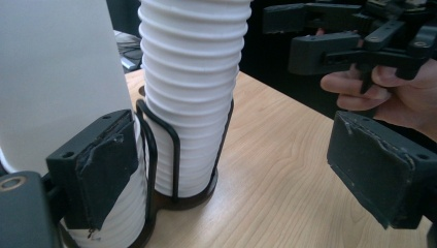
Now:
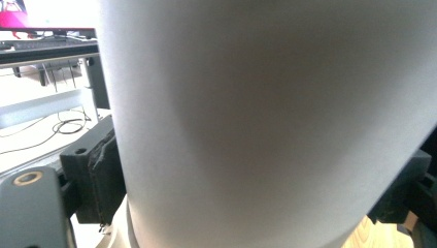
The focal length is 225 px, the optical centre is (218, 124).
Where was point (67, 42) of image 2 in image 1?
out of view
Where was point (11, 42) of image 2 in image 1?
out of view
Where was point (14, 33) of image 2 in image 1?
out of view
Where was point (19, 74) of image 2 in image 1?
out of view
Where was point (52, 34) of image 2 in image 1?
out of view
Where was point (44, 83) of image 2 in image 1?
out of view
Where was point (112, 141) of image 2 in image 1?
on the gripper
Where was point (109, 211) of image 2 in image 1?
on the gripper
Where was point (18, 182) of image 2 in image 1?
on the gripper
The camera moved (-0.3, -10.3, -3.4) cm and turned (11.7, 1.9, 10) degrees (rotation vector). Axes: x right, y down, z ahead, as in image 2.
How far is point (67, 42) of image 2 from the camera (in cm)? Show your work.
Same point in image 1: out of view, so can't triangulate
Depth by eye ≈ 135.7 cm
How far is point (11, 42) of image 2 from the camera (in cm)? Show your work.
Same point in image 1: out of view, so can't triangulate
Depth by eye ≈ 123.6 cm
